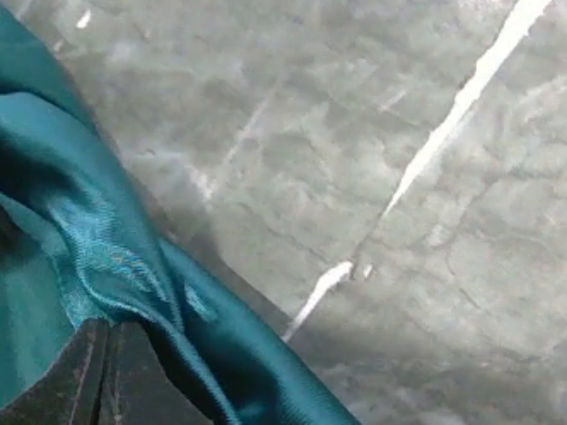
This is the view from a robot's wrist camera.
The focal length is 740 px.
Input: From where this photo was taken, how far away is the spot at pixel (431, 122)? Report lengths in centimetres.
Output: 13.9 cm
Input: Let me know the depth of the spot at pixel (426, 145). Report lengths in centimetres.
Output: 13.8 cm
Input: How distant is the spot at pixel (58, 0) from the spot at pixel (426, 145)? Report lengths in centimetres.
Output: 11.5 cm
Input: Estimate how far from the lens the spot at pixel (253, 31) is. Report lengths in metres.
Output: 0.163 m
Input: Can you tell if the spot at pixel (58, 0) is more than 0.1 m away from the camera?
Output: yes
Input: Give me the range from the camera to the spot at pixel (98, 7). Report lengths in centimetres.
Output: 19.0 cm
